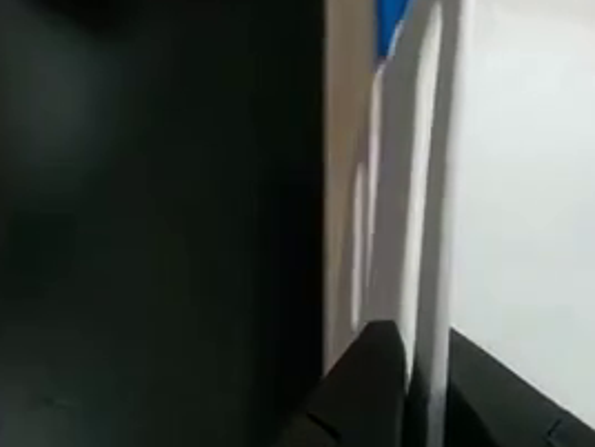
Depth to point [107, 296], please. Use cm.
43.7 cm.
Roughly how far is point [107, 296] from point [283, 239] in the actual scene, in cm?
11.3 cm.
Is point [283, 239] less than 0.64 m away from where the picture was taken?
Yes.
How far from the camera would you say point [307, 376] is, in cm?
43.9 cm.
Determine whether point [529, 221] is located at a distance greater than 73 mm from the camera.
Yes.
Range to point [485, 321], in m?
0.167 m.
